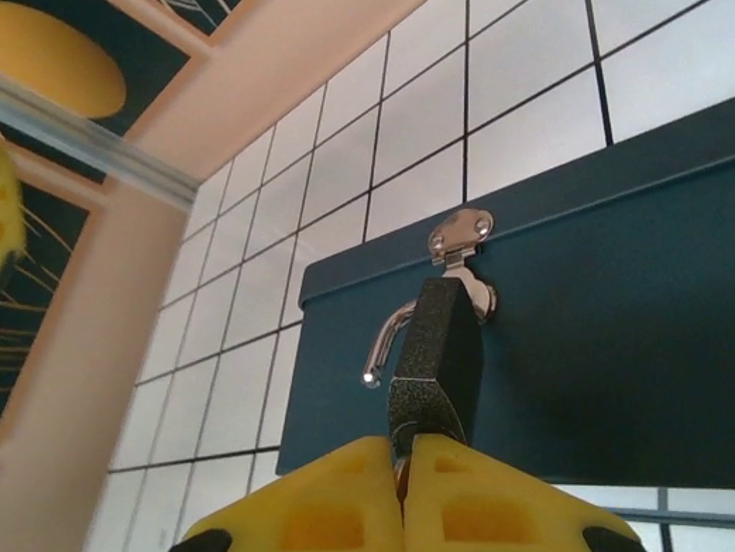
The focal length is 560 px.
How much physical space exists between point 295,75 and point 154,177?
12.12 inches

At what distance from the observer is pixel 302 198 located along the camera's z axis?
21.52 inches

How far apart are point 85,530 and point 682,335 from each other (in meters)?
0.698

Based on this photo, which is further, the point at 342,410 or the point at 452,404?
the point at 342,410

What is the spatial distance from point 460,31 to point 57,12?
0.476 m

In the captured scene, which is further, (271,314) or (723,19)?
(271,314)

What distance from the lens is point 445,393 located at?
95 millimetres

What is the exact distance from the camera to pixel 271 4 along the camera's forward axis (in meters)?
0.588

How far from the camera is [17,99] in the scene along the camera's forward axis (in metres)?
0.740

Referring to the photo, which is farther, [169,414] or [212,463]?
[169,414]

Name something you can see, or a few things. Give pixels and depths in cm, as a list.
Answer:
- black padlock (436,338): 10.1 cm
- metal hasp (459,235): 15.6 cm
- key (398,475): 7.8 cm
- dark blue tin (675,315): 10.5 cm

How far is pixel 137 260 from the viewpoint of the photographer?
2.620 ft

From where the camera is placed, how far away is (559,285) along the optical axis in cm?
12.7

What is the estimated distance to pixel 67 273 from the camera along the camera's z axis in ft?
2.429

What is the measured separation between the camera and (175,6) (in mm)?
608

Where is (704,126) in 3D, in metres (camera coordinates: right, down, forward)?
(0.070, -0.031, 0.111)

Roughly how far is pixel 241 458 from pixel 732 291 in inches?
15.96

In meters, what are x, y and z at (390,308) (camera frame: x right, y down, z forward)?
(0.007, 0.010, 0.172)
